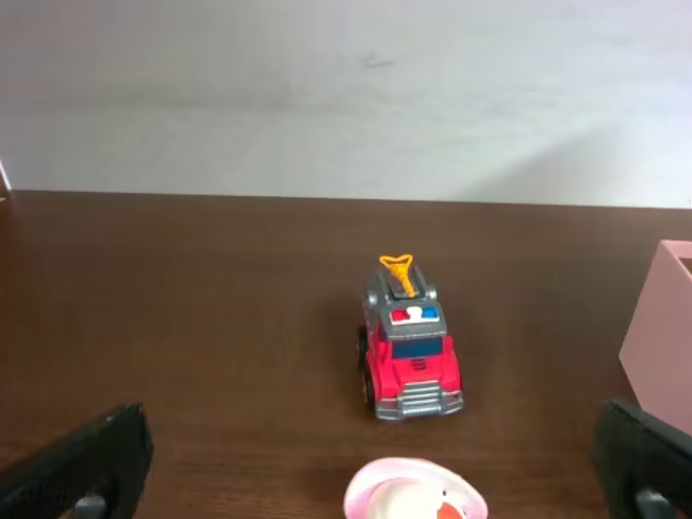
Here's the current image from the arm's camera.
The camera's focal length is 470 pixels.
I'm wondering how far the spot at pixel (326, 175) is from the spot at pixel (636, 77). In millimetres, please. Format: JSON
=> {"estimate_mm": 385}
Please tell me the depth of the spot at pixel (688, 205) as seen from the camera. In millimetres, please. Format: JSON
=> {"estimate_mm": 570}
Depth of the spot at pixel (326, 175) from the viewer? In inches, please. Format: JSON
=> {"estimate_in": 24.3}
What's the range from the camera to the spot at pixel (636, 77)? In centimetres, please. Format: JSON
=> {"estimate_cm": 51.2}
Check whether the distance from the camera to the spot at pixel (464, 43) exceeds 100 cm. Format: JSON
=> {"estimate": false}
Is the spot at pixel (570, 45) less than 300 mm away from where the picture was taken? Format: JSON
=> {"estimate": false}
